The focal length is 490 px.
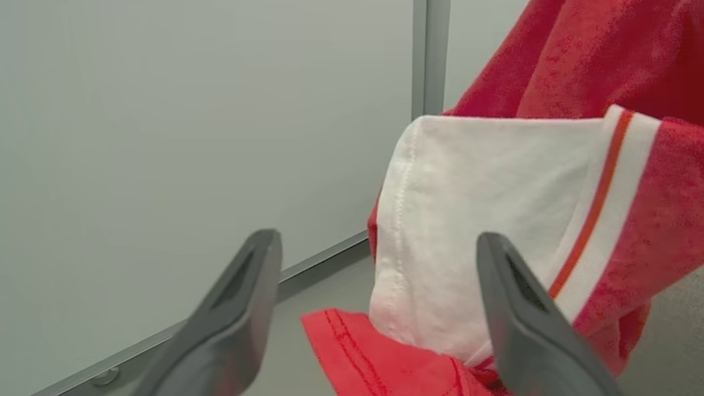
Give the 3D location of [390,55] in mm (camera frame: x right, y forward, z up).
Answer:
(59, 749, 216)

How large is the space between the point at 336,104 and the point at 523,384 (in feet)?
2.184

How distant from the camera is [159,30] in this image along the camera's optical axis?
20.88 inches

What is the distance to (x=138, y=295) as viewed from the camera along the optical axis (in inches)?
24.95

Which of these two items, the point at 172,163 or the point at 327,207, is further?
the point at 327,207

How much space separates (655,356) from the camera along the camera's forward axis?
42.9 cm

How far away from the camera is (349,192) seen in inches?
31.83

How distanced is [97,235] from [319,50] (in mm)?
365

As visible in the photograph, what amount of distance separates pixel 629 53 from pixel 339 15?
567 millimetres

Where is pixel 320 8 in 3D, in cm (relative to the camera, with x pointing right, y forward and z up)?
(-3.9, 64.5, 24.7)

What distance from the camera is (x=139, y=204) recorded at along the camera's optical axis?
590 millimetres

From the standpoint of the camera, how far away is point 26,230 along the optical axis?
520 mm

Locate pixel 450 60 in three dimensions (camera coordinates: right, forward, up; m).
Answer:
(0.168, 0.836, 0.234)

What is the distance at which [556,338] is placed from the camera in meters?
0.075

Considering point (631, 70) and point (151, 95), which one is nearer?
point (631, 70)

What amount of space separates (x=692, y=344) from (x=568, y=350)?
0.432 metres

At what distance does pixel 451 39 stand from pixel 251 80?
1.211 ft

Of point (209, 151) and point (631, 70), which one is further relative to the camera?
point (209, 151)

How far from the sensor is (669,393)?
0.429 metres

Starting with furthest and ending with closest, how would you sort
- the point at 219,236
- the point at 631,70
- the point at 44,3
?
the point at 219,236
the point at 44,3
the point at 631,70

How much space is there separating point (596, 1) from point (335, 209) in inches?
26.12

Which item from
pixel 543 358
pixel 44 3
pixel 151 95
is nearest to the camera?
pixel 543 358

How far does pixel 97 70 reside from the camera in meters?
0.508
